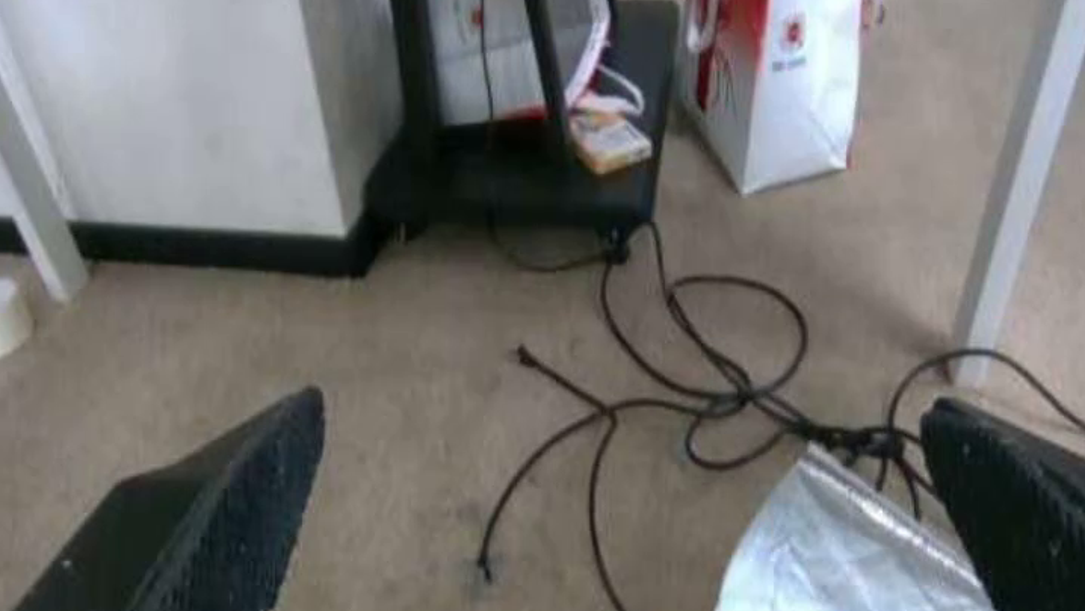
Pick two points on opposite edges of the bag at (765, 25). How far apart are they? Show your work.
Real size: about 26.8 cm
Opposite edges: (684, 12), (859, 42)
Size in the image = sqrt((859 - 684)^2 + (42 - 12)^2) = 178 px
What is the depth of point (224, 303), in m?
1.023
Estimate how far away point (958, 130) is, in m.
1.265
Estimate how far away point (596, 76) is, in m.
1.197
